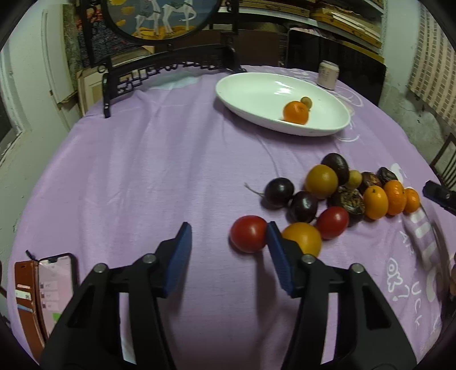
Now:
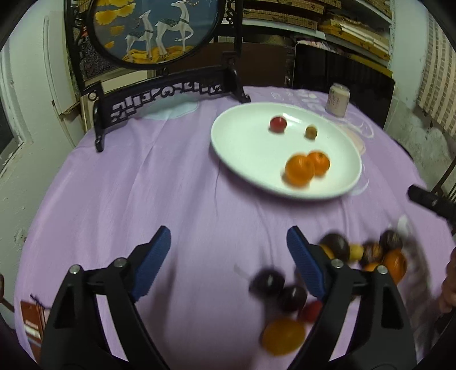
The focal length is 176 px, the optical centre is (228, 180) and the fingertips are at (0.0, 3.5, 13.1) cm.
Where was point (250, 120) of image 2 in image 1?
[248, 84]
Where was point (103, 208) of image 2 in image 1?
[114, 153]
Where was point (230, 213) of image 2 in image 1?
[237, 145]
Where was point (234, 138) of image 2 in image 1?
[236, 94]
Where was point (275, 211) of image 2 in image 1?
[276, 146]
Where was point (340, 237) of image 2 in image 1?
[339, 156]
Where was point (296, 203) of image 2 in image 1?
[295, 140]
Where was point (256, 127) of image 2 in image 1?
[254, 90]
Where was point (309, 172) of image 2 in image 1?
[303, 115]
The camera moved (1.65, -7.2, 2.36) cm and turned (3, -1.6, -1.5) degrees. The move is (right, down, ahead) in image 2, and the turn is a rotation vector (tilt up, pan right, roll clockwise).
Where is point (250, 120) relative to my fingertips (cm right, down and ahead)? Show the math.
In image 1: (248, 84)
Lens distortion: too large to triangulate
Depth by eye ≈ 32.9 cm
Right of the camera ≈ 4.4 cm
Down from the camera ≈ -11.8 cm
From the fingertips = (right, down, depth) − fingertips = (4.4, -11.8, 32.9) − (0.0, 3.5, 13.1) = (4.4, -15.3, 19.8) cm
Between the fingers? no
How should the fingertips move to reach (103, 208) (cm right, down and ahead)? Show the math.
In image 1: (114, 153)
Lens distortion: too large to triangulate
Depth by eye ≈ 20.0 cm
Right of the camera ≈ -17.7 cm
Down from the camera ≈ 4.0 cm
From the fingertips = (right, down, depth) − fingertips = (-17.7, 4.0, 20.0) − (0.0, 3.5, 13.1) = (-17.7, 0.5, 6.9) cm
Between the fingers? no
